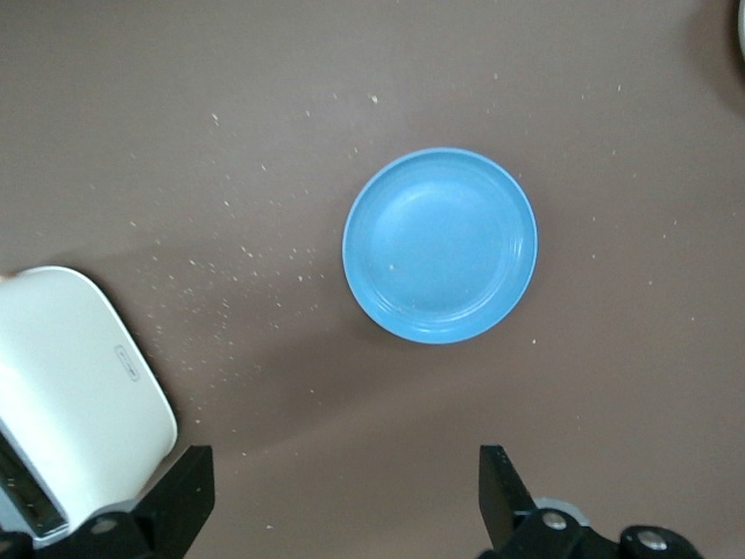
| measured fingertip distance to the blue plate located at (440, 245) | 0.331 meters |
